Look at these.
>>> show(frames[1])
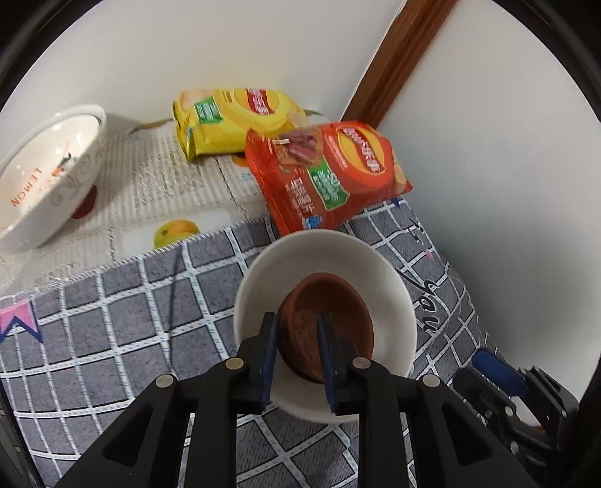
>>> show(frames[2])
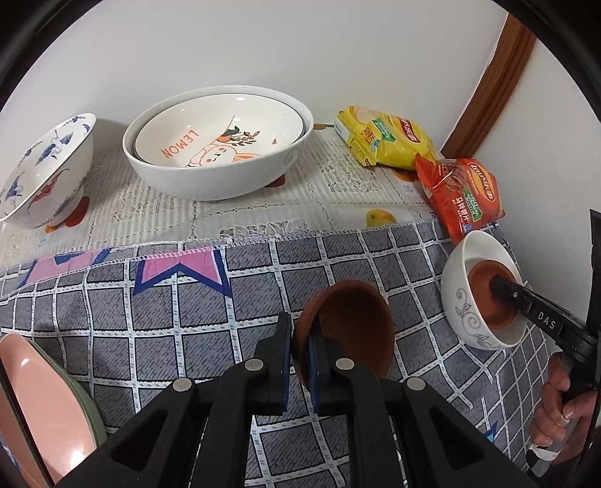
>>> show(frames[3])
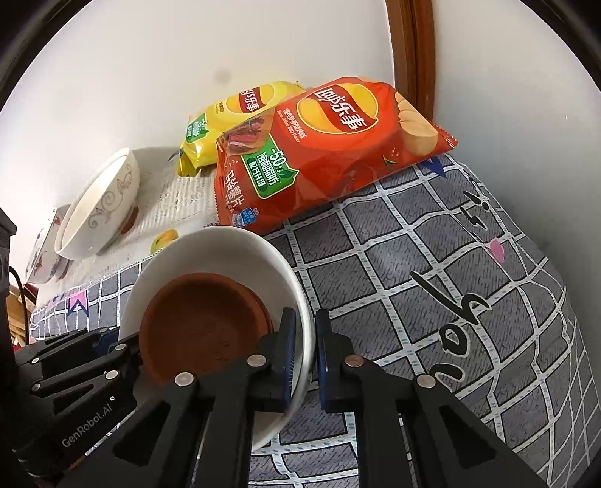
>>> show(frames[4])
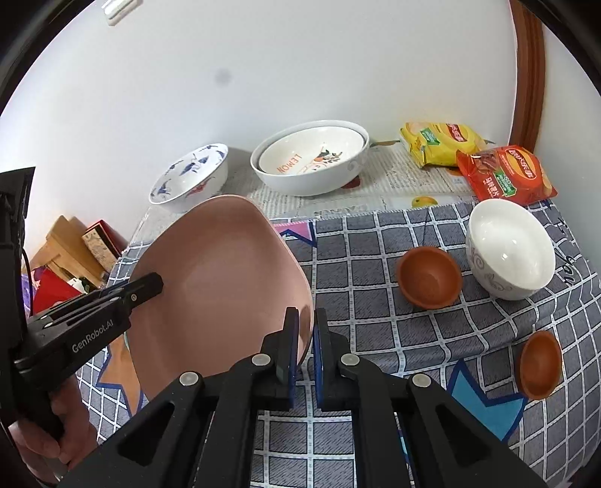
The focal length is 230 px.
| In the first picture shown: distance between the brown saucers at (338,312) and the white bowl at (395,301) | 4.4cm. |
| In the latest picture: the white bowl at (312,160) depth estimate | 40.9cm. |
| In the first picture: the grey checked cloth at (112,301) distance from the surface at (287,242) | 14.1cm. |
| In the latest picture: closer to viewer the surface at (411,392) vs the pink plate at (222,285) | The surface at (411,392). |
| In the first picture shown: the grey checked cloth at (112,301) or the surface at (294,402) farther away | The grey checked cloth at (112,301). |
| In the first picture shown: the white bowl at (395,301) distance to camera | 15.8cm. |
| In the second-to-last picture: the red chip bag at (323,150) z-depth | 15.1cm. |
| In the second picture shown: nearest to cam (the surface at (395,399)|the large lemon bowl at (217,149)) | The surface at (395,399). |
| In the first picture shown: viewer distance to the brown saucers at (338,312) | 15.6cm. |
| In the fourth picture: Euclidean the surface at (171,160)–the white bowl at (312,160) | 34.3cm. |
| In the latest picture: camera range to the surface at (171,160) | 45.7cm. |
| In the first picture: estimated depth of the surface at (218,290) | 17.1cm. |
